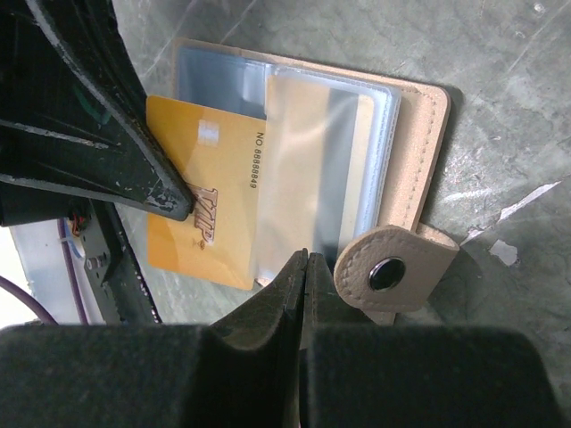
Q: For this image, determine the depth of the point at (419, 88).
A: 110 millimetres.
Q: Can you tell how far the point at (398, 183) is from the camera?
A: 119 millimetres.
Q: I want to know how far the point at (419, 88) is from the point at (318, 215).
A: 60 millimetres.
Q: Looking from the camera, how much further away is the point at (191, 24) than the point at (330, 36)?
A: 67 millimetres.
Q: What's the camera's distance to the point at (465, 149)?
A: 106 millimetres.
